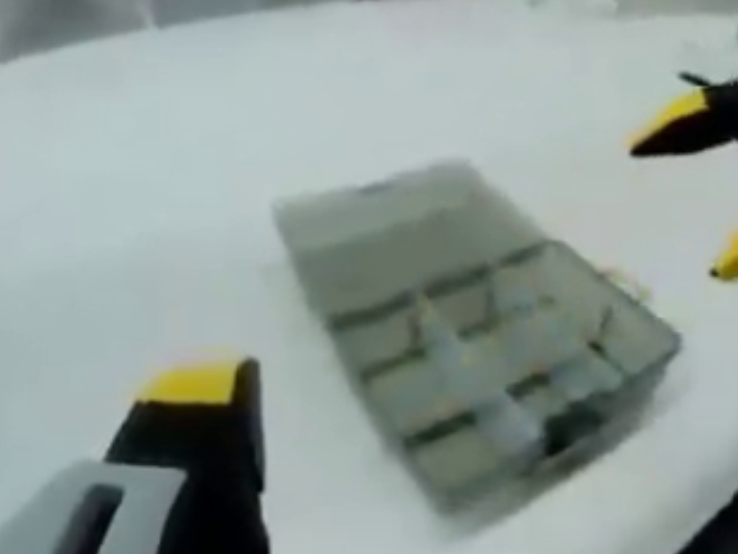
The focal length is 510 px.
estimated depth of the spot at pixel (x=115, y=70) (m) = 0.783
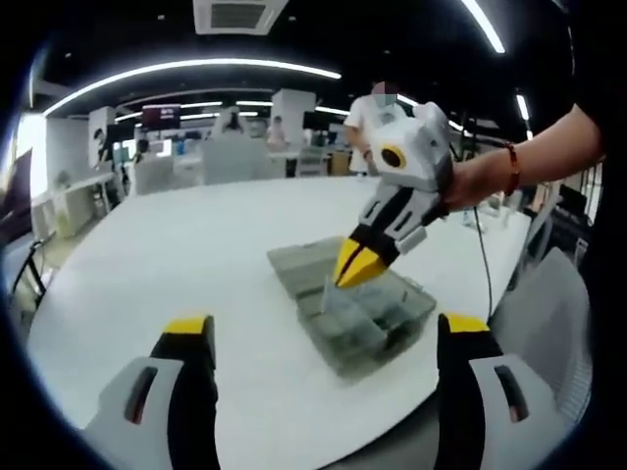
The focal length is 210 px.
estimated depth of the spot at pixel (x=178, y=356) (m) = 0.061
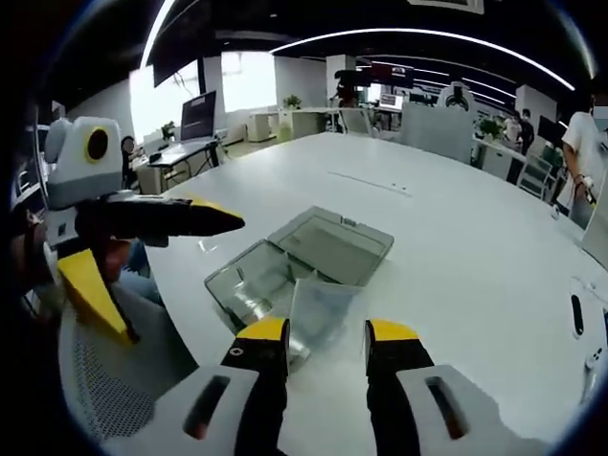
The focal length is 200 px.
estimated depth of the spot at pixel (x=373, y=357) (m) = 0.066
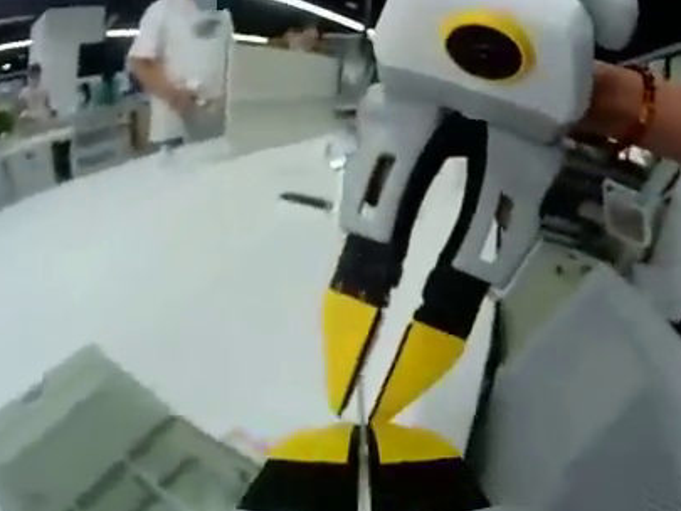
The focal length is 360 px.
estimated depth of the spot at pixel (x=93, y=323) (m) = 0.342
